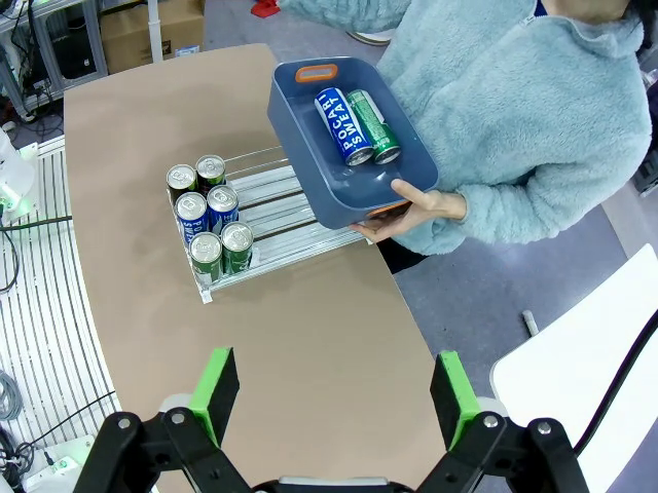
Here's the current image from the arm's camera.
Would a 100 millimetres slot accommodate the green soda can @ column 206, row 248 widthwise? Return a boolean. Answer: True
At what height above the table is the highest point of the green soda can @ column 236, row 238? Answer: About 141 millimetres.
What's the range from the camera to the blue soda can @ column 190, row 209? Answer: About 567 millimetres.
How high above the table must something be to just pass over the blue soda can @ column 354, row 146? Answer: About 256 millimetres.
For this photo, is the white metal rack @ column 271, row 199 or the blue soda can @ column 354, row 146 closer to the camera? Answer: The blue soda can.
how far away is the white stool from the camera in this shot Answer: About 795 millimetres.
